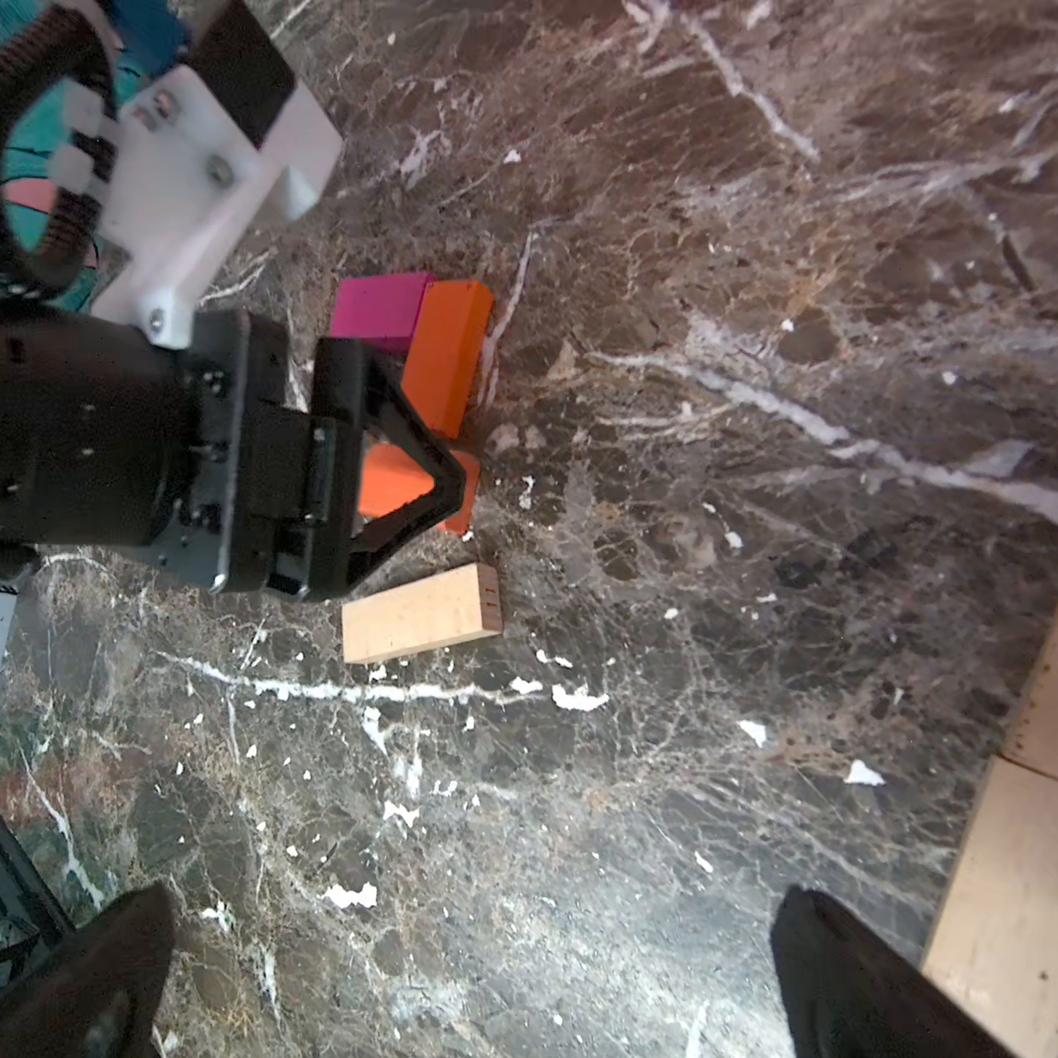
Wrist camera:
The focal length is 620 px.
The plain tan wooden plank at 440,610 is roughly 2.6 cm across.
The orange block at 459,304 has a depth from the camera of 26.1 cm.
Of the magenta rectangular block at 379,301 and the plain tan wooden plank at 440,610, the one in front from the camera's view is the plain tan wooden plank.
